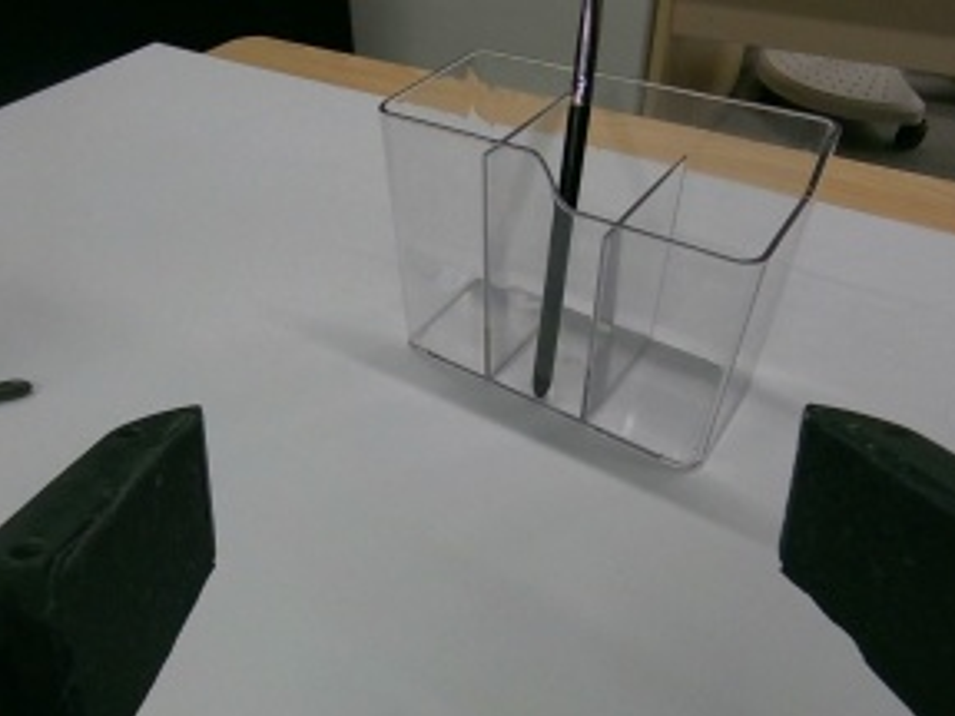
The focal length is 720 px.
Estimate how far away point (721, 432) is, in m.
0.252
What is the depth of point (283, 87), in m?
0.514
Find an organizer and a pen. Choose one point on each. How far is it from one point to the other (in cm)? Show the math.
Organizer: pixel (684, 220), depth ≈ 25.0 cm
Pen: pixel (588, 34), depth ≈ 23.3 cm
Difference in the image plane ≈ 6.7 cm
Depth difference = 25.0 - 23.3 = 1.7 cm
Total distance = √(difference in the image plane² + depth difference²) = √(6.7² + 1.7²) = 6.9 cm
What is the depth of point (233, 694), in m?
0.201
